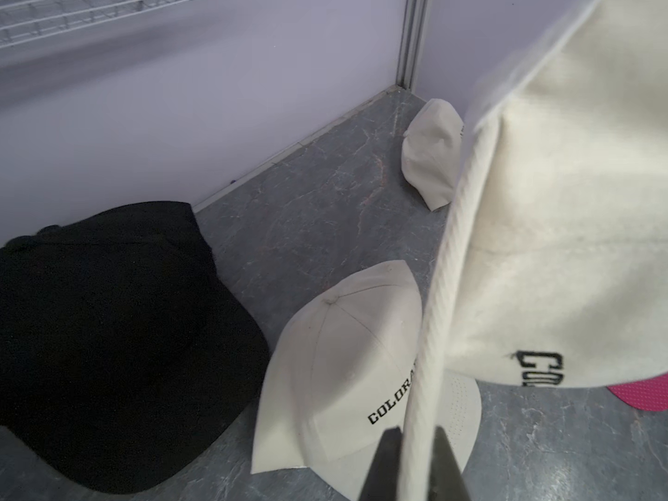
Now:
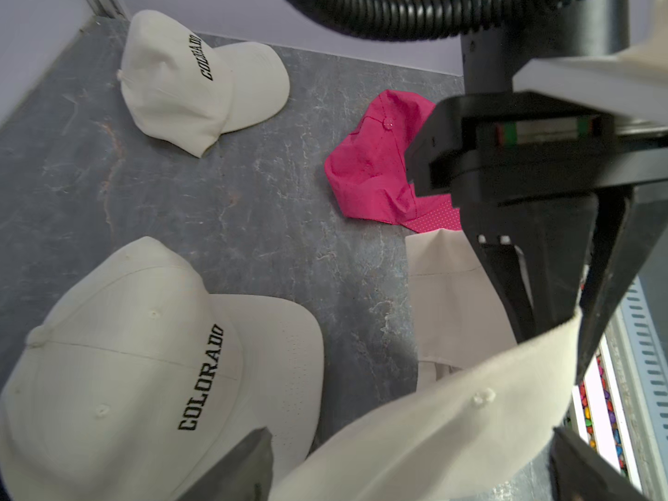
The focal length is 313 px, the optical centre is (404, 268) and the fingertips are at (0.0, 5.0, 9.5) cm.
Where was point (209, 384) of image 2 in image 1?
[400, 397]
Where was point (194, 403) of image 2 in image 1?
[387, 406]
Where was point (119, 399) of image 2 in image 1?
[365, 374]
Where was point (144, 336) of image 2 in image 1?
[391, 336]
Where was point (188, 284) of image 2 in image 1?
[419, 311]
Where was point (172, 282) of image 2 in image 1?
[415, 306]
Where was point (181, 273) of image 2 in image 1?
[418, 301]
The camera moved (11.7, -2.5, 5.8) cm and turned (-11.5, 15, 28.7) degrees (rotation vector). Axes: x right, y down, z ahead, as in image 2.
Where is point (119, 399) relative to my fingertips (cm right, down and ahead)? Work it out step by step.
Same point in image 1: (365, 374)
Lens distortion: small
Without the rotation = (365, 374) rotated by (11.5, -15, -28.7) degrees = (327, 339)
Parallax in x = 327 - 119 = 208 px
Pixels from centre = 327 - 404 = -77 px
Depth = (focal length · move right - pixels from centre · move ahead) / parallax = (313 · 11.7 - (-77) · 5.8) / 208 = (3662.1 - (-446.6)) / 208 = 4108.7 / 208 = 19.8 cm
Right of the camera ≈ -18.1 cm
Down from the camera ≈ 7.8 cm
Offset = (right, down, depth) - fingertips = (-18.1, 7.8, 19.8) - (0.0, 5.0, 9.5) = (-18.1, 2.8, 10.3) cm
Between the fingers? no
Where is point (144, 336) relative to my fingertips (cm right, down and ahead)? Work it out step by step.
Same point in image 1: (391, 336)
Lens distortion: small
Without the rotation = (391, 336) rotated by (11.5, -15, -28.7) degrees = (330, 294)
Parallax in x = 330 - 144 = 186 px
Pixels from centre = 330 - 404 = -74 px
Depth = (focal length · move right - pixels from centre · move ahead) / parallax = (313 · 11.7 - (-74) · 5.8) / 186 = (3662.1 - (-429.2)) / 186 = 4091.3 / 186 = 22.0 cm
Right of the camera ≈ -18.3 cm
Down from the camera ≈ 4.5 cm
Offset = (right, down, depth) - fingertips = (-18.3, 4.5, 22.0) - (0.0, 5.0, 9.5) = (-18.3, -0.5, 12.5) cm
Between the fingers? no
